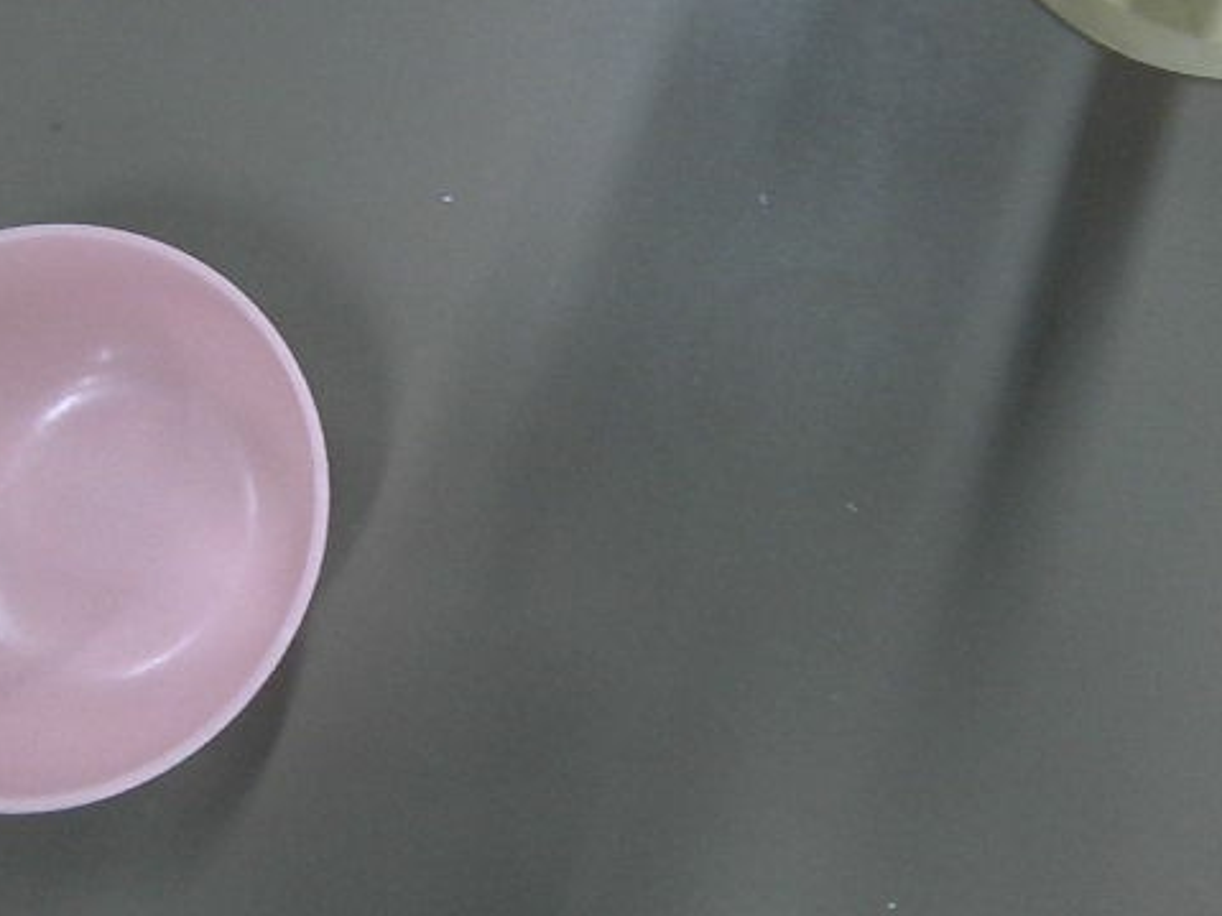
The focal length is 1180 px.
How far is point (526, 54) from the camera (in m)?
0.353
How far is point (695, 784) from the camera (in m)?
0.310
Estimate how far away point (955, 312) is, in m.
0.335
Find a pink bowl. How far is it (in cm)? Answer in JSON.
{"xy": [42, 468], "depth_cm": 32.4}
